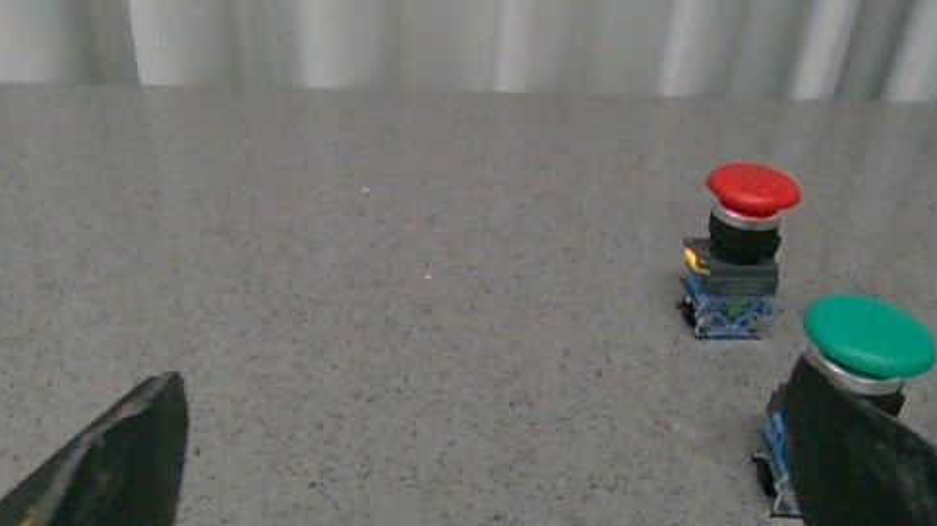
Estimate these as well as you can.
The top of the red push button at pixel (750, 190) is 7.7 centimetres above the work surface.
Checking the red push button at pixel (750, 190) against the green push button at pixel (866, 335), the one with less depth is the green push button.
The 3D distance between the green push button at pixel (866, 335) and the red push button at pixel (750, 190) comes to 9.8 centimetres.
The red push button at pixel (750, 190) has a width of 3.5 centimetres.
